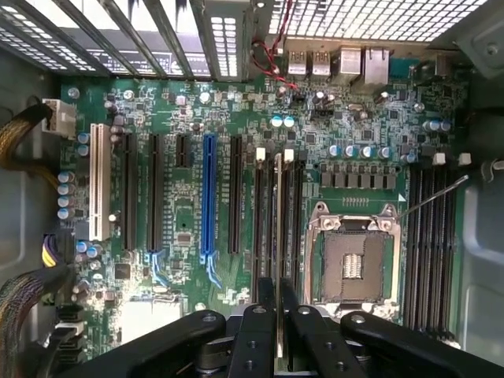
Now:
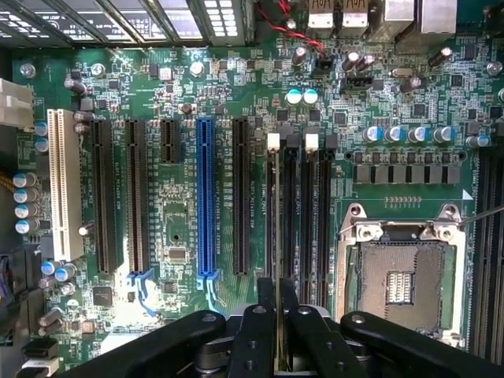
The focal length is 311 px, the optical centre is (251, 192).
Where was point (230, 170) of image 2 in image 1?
[227, 174]
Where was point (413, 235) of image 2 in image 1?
[363, 227]
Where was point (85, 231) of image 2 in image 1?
[114, 218]
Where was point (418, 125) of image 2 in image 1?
[366, 145]
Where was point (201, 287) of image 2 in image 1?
[203, 262]
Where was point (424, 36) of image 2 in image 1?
[368, 84]
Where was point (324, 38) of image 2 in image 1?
[299, 80]
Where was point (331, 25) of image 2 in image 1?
[304, 72]
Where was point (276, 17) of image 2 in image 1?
[264, 64]
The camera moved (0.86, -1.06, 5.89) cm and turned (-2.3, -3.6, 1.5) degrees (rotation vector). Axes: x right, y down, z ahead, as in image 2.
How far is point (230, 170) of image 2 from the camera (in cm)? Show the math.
In image 1: (227, 174)
Lens distortion: small
Without the rotation = (227, 174) rotated by (2.3, 3.6, -1.5) degrees = (246, 162)
Parallax in x = 246 - 230 = 16 px
Pixels from centre = 246 - 251 = -5 px
Depth = (focal length × move right - pixels from centre × move ahead) / parallax = (311 × 0.86 - (-5) × 5.89) / 16 = (267.46 - (-29.45)) / 16 = 296.91 / 16 = 18.6 cm
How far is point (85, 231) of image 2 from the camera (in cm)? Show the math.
In image 1: (114, 218)
Lens distortion: small
Without the rotation = (114, 218) rotated by (2.3, 3.6, -1.5) degrees = (138, 208)
Parallax in x = 138 - 85 = 53 px
Pixels from centre = 138 - 251 = -113 px
Depth = (focal length × move right - pixels from centre × move ahead) / parallax = (311 × 0.86 - (-113) × 5.89) / 53 = (267.46 - (-665.57)) / 53 = 933.03 / 53 = 17.6 cm
